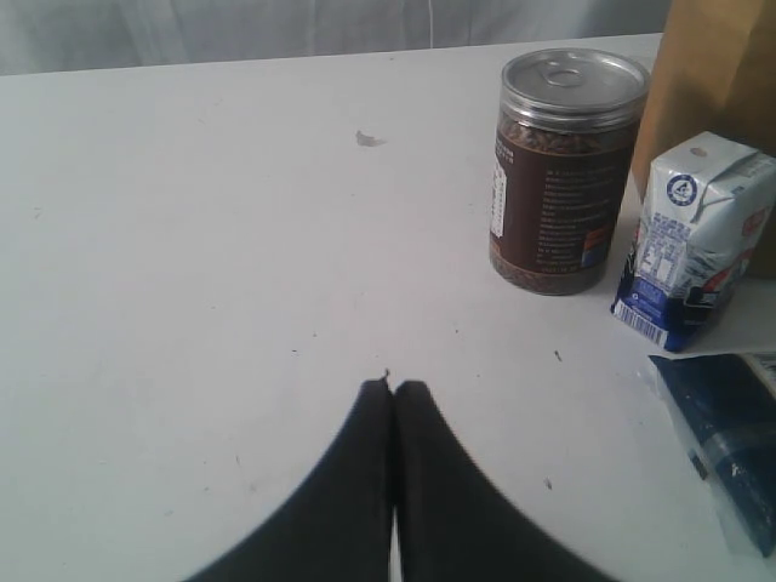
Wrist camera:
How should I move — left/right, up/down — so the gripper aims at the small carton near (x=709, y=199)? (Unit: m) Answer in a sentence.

The alignment correction needed for the small carton near (x=709, y=199) in the gripper frame is 0.137 m right and 0.007 m up.

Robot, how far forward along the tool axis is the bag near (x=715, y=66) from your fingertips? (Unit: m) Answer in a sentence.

Depth-wise, along the approach, the bag near (x=715, y=66) lies in front of the fingers by 0.214 m.

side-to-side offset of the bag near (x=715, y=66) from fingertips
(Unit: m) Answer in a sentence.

In the left-right direction, the bag near (x=715, y=66) is displaced from the claw by 0.162 m right.

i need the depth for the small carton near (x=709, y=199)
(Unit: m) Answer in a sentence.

The small carton near (x=709, y=199) appears at a camera distance of 0.259 m.

